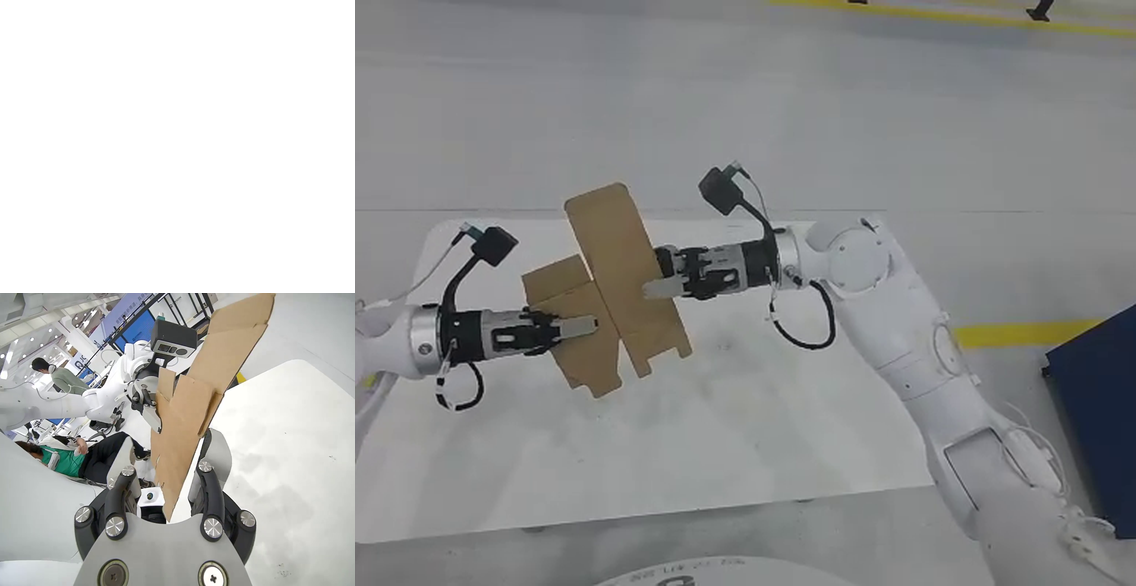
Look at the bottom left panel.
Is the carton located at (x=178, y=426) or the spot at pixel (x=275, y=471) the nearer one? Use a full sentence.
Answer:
Between the carton located at (x=178, y=426) and the spot at pixel (x=275, y=471), the lens is nearest to the carton located at (x=178, y=426).
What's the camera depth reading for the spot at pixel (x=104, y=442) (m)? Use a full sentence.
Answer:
The depth of the spot at pixel (x=104, y=442) is 1.180 meters.
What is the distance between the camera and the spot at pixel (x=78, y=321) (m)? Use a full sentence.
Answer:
The spot at pixel (x=78, y=321) lies at roughly 4.128 meters from the camera.
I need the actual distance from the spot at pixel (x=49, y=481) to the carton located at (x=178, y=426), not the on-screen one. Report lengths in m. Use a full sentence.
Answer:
The direct distance between the spot at pixel (x=49, y=481) and the carton located at (x=178, y=426) works out to 0.374 meters.
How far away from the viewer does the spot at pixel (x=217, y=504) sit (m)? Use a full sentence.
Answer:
In camera coordinates, the spot at pixel (x=217, y=504) has a depth of 0.068 meters.
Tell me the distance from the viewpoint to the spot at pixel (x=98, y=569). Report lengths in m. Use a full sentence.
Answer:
Along the camera's viewing axis, the spot at pixel (x=98, y=569) is 0.046 meters out.
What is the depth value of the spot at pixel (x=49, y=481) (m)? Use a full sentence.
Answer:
The scene depth at the spot at pixel (x=49, y=481) is 0.318 meters.
